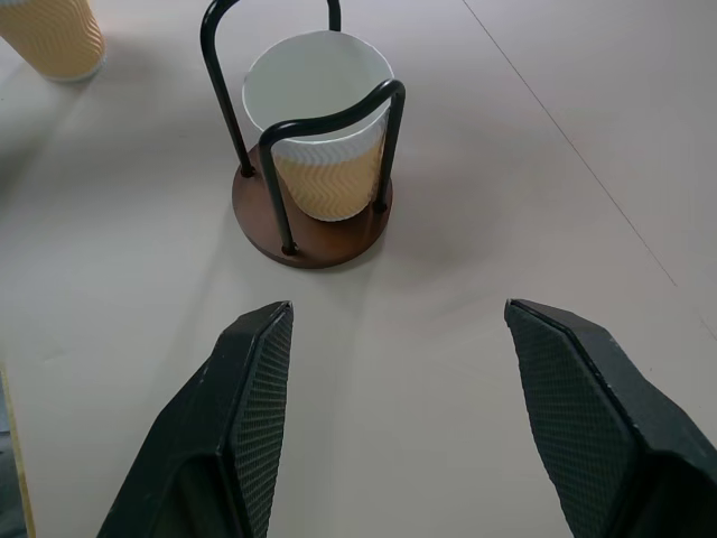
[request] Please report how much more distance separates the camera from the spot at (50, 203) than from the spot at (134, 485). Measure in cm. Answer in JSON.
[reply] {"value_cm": 23.0}
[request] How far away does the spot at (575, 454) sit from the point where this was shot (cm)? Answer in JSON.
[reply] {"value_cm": 7.2}
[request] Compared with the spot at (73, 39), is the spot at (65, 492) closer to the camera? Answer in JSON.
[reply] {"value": true}
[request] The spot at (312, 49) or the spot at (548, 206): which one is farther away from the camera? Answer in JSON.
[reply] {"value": "spot at (548, 206)"}
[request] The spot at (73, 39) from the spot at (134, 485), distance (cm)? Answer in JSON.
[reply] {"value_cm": 34.2}
